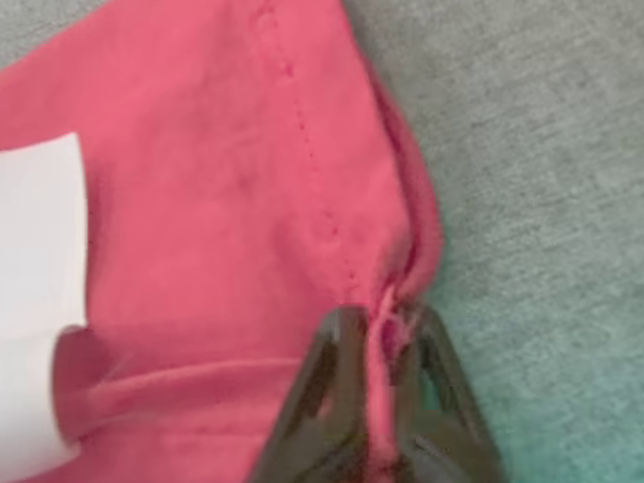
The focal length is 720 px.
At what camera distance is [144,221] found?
0.114 metres

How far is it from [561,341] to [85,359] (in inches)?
2.59

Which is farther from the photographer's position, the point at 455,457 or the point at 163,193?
the point at 163,193

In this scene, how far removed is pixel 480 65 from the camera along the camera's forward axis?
12.3 centimetres

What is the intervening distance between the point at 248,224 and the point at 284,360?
0.076 ft

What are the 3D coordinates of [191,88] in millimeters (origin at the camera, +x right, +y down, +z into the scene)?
(-21, -25, 122)

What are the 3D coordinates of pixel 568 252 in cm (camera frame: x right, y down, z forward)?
(3.5, 0.2, 10.1)

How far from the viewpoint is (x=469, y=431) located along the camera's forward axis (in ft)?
0.248

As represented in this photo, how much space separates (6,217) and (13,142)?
0.017 metres

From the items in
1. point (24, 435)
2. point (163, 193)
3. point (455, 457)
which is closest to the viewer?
point (455, 457)

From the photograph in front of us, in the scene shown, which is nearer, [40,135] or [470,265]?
[470,265]

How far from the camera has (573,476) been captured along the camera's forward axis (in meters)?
0.086

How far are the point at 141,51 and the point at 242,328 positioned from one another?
5.6 cm

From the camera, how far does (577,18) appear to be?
4.79 inches

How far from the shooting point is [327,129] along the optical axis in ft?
0.364

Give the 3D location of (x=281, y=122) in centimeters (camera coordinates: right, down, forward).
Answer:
(-0.6, -1.9, 11.4)

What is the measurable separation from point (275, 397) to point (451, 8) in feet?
0.259

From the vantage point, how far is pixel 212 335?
0.102 m

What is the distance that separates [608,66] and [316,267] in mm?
58

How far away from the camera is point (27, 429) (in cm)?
9.3

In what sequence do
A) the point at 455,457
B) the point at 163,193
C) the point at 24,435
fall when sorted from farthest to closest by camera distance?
the point at 163,193 > the point at 24,435 > the point at 455,457

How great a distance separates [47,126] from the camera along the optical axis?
129 mm

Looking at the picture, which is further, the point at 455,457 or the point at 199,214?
the point at 199,214
